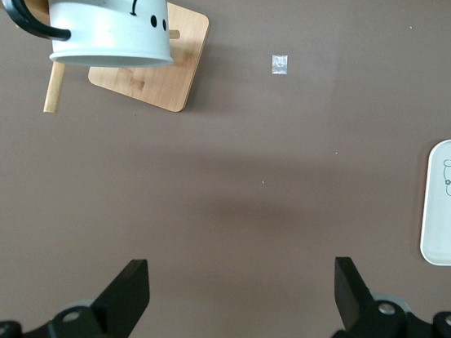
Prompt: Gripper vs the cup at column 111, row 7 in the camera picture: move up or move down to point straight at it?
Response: up

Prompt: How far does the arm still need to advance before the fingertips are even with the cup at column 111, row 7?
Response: 0.074 metres

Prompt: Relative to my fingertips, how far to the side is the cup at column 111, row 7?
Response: left 0.099 metres

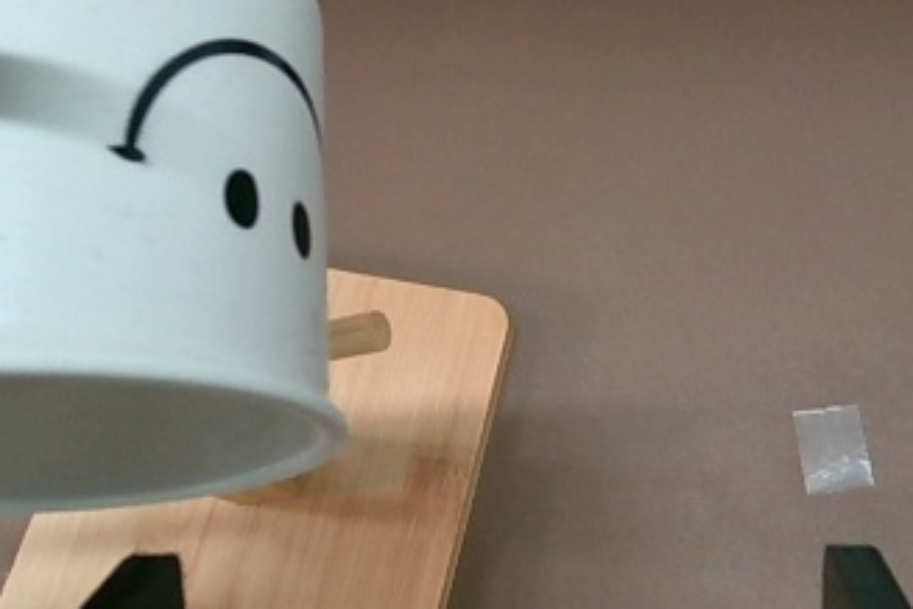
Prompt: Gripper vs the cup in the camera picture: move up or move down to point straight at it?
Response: up

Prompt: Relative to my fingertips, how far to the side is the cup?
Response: left 0.059 metres

